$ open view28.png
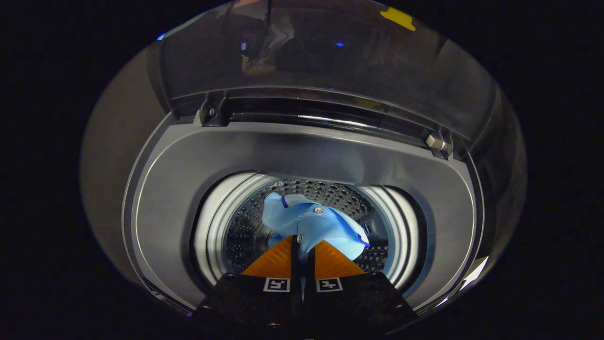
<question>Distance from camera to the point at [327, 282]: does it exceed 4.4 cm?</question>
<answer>Yes.</answer>
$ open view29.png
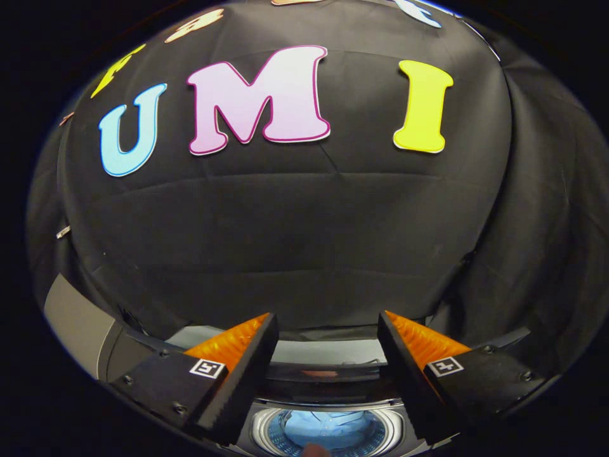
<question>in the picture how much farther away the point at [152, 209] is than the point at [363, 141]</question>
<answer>It's 12.0 cm farther away.</answer>
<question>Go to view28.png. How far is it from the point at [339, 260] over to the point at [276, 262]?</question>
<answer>Straight line: 4.3 cm.</answer>
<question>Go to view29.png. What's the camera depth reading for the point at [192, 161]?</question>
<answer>It's roughly 47.9 cm from the lens.</answer>
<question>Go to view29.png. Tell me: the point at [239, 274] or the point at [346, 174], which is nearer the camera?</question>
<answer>Closer: the point at [346, 174]</answer>
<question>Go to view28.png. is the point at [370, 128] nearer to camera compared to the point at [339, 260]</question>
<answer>No.</answer>
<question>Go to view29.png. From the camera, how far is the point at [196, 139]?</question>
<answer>About 44.4 cm from the camera.</answer>
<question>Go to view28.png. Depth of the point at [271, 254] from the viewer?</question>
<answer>The camera is 10.0 cm from the point at [271, 254].</answer>
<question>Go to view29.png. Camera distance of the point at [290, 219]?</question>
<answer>Its depth is about 56.3 cm.</answer>
